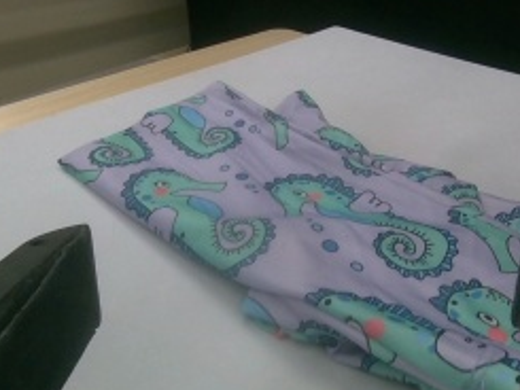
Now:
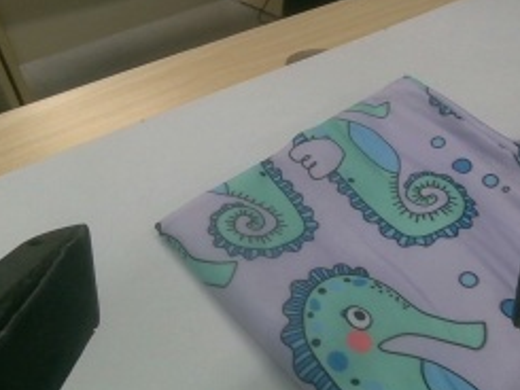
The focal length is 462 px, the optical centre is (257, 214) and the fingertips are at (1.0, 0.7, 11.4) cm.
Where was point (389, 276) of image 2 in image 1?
[185, 170]
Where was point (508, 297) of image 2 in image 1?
[242, 173]
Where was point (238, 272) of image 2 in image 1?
[103, 173]
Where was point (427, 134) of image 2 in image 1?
[224, 109]
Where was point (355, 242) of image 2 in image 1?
[170, 159]
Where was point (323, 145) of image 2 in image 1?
[161, 117]
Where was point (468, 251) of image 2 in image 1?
[228, 157]
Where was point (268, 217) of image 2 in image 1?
[124, 151]
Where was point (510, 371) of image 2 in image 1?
[232, 196]
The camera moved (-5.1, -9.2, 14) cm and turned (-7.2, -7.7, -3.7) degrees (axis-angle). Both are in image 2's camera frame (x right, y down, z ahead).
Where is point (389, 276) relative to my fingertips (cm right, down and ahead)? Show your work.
Same point in image 1: (185, 170)
Lens distortion: small
Without the rotation = (185, 170) rotated by (7.2, 7.7, 3.7) degrees = (252, 109)
Shift in y = 109 − 276 = -167 px
Pixels from centre = 109 − 214 = -105 px
Depth = (focal length × move down − pixels from centre × move ahead) / shift = (462 × (-9.2) − (-105) × 14) / (-167) = (-4250.4 − (-1470)) / (-167) = -2780.4 / (-167) = 16.6 cm
Right of the camera = (x − centre x) × depth / focal length = (389 − 257) × 16.6 / 462 = 4.7 cm
Down from the camera = (y − centre y) × depth / focal length = (276 − 214) × 16.6 / 462 = 2.2 cm
From the fingertips = (right, down, depth) − fingertips = (4.7, 2.2, 16.6) − (1.0, 0.7, 11.4) = (3.7, 1.5, 5.2) cm
Is that point where the fingertips would close? no
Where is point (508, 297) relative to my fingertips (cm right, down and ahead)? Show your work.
Same point in image 1: (242, 173)
Lens distortion: small
Without the rotation = (242, 173) rotated by (7.2, 7.7, 3.7) degrees = (309, 114)
Shift in x = 309 − 508 = -199 px
Pixels from centre = 309 − 257 = 52 px
Depth = (focal length × move right − pixels from centre × move ahead) / shift = (462 × (-5.1) − 52 × 14) / (-199) = (-2356.2 − 728) / (-199) = -3084.2 / (-199) = 15.5 cm
Right of the camera = (x − centre x) × depth / focal length = (508 − 257) × 15.5 / 462 = 8.4 cm
Down from the camera = (y − centre y) × depth / focal length = (297 − 214) × 15.5 / 462 = 2.8 cm
From the fingertips = (right, down, depth) − fingertips = (8.4, 2.8, 15.5) − (1.0, 0.7, 11.4) = (7.4, 2.1, 4.1) cm
Is that point where the fingertips would close? no
